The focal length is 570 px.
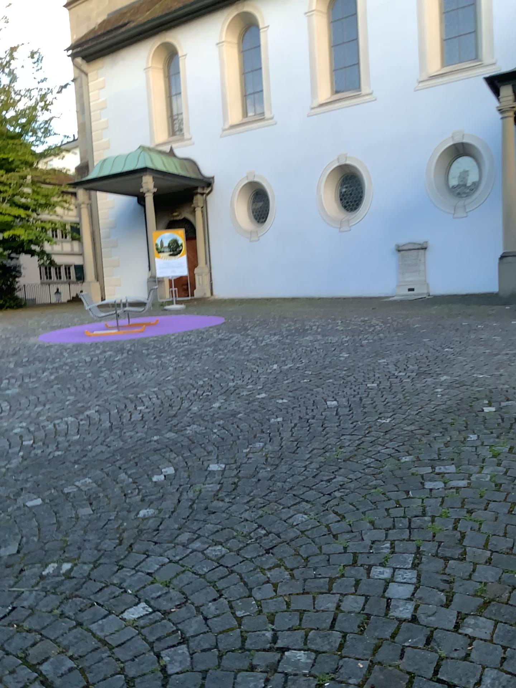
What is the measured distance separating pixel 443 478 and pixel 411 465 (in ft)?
0.88

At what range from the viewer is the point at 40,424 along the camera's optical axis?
15.8 feet

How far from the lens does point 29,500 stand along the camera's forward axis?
10.6 feet

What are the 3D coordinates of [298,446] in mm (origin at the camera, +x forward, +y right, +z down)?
(3738, 271, 718)

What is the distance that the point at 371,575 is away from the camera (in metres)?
2.13

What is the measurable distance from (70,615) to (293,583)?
83 centimetres

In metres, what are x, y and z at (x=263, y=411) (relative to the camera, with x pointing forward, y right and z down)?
(4.69, 0.05, 0.61)

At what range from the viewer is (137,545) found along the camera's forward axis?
2.59 m

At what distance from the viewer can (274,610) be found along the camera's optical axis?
1996 millimetres

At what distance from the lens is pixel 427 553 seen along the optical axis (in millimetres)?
2230

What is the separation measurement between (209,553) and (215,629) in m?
0.51

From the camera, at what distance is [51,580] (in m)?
2.36

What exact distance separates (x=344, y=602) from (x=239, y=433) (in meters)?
2.24

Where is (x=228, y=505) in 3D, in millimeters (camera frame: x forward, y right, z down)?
(2932, -146, 866)

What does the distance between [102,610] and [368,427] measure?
231 cm

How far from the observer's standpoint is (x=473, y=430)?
3602 mm

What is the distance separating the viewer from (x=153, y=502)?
306cm
